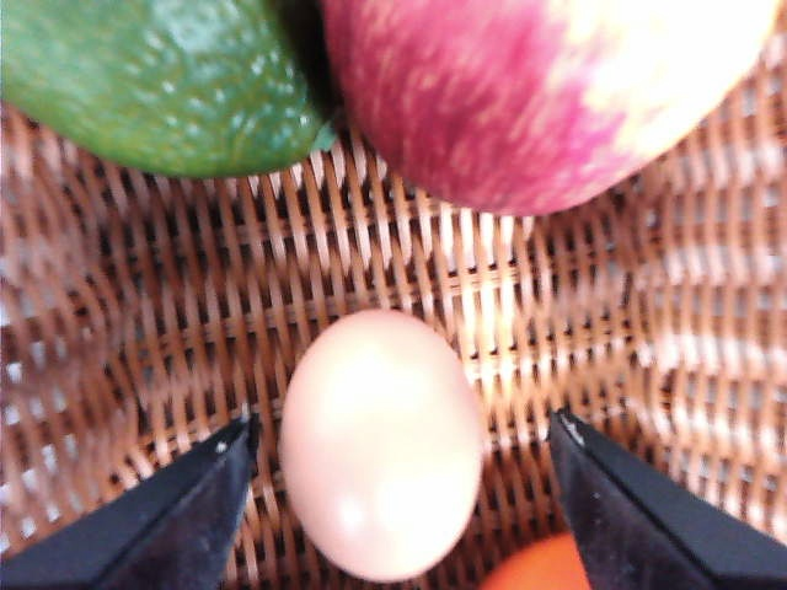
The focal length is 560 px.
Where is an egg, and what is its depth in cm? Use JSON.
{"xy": [380, 443], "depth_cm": 10.7}
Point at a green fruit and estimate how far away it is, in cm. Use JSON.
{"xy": [148, 80], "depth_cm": 8.8}
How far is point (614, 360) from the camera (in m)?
0.150
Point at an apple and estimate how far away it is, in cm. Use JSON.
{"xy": [530, 85], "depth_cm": 7.2}
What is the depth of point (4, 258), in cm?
11.4
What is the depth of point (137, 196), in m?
0.134
